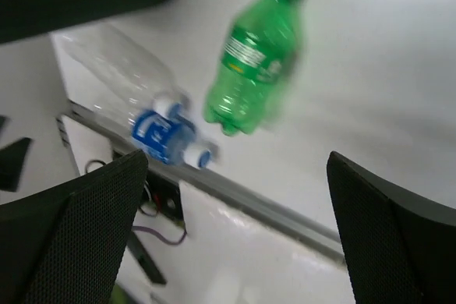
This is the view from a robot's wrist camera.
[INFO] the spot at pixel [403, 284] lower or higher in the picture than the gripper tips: Lower
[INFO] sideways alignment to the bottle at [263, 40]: Right by 2 centimetres
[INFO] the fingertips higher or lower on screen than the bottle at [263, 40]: Lower
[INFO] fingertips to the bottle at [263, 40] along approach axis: 14 centimetres
